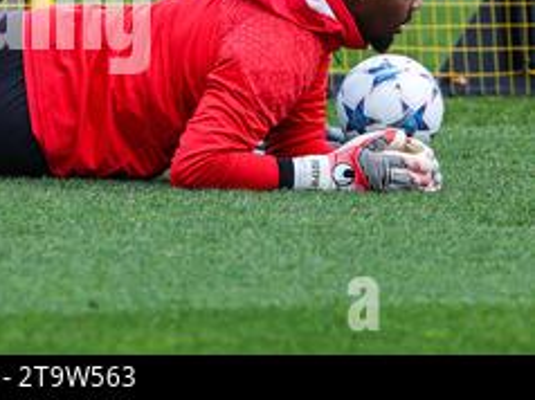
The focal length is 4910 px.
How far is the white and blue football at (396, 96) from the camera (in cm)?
1396.9
